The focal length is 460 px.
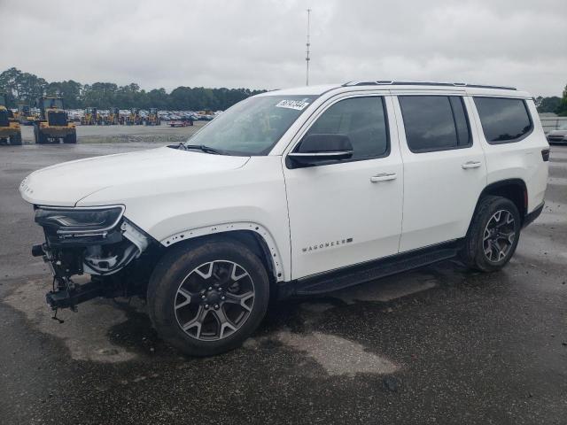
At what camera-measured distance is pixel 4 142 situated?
24609 millimetres

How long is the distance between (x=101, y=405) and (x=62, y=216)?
1193 millimetres

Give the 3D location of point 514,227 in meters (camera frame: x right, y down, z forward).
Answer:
(2.56, 0.17, 5.13)

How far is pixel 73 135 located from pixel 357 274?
2525cm

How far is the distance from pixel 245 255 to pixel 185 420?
3.75ft

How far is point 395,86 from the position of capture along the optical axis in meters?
4.18

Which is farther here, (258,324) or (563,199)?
(563,199)

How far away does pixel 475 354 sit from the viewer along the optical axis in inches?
134

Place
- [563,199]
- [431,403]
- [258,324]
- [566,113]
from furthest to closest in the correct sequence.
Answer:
[566,113]
[563,199]
[258,324]
[431,403]

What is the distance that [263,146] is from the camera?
3.58 m

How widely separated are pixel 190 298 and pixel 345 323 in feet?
4.58

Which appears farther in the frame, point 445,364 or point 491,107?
point 491,107

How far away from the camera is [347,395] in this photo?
291 cm

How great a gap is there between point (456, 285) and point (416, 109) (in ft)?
6.16

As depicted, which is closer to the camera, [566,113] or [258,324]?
[258,324]

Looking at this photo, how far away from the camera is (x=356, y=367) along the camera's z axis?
10.6ft

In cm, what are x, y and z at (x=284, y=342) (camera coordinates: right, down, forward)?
(1, 100, 358)

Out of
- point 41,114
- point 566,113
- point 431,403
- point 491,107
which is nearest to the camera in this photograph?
point 431,403

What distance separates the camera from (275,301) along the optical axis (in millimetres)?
4164

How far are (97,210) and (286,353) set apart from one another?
1.67 m

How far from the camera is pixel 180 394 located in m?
2.93

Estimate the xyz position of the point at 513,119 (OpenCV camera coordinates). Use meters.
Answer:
(2.54, -1.02, 5.12)

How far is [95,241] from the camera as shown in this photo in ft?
9.37
